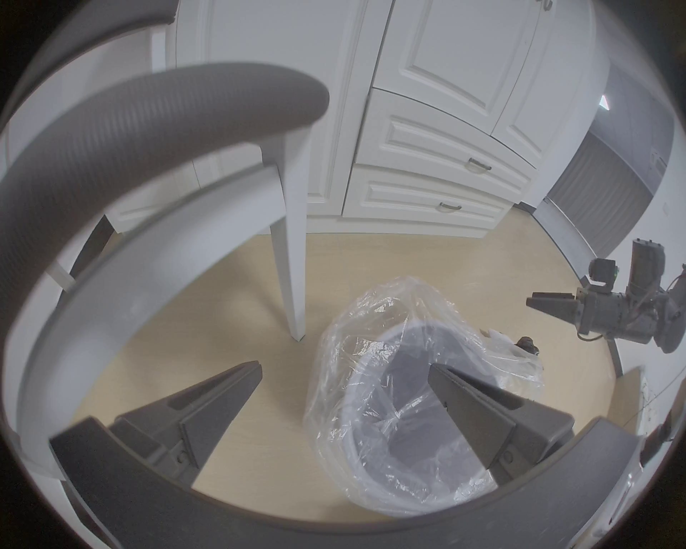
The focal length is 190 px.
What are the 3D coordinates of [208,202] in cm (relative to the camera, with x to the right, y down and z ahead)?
(-6.9, -3.8, 7.9)

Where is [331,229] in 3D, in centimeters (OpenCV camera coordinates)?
(-3.9, -15.8, 62.4)

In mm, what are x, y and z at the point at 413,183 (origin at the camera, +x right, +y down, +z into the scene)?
(216, -278, 508)

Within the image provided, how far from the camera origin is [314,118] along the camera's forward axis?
77 millimetres

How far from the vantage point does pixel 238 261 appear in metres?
0.51

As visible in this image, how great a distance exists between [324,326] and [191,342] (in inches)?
13.14

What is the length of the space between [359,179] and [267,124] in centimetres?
46.6

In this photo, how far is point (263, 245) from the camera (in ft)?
1.83

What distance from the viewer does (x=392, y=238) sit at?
683 mm

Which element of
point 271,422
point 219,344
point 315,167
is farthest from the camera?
point 315,167

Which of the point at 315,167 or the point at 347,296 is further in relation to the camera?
the point at 347,296

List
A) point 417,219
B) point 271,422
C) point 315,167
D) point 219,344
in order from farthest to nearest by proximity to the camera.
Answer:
1. point 417,219
2. point 315,167
3. point 219,344
4. point 271,422

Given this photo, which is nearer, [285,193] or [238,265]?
[285,193]

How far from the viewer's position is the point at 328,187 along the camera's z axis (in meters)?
0.48

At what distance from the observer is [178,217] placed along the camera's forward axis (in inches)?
2.66

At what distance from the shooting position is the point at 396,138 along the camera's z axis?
0.38 metres

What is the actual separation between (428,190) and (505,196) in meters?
0.39

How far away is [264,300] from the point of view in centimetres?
45.4

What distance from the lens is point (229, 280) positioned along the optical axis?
1.530ft

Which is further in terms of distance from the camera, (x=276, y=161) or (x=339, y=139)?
(x=339, y=139)

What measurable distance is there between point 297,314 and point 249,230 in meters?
0.20

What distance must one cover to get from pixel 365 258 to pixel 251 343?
1.356ft

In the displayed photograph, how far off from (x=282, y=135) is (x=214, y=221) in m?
0.06
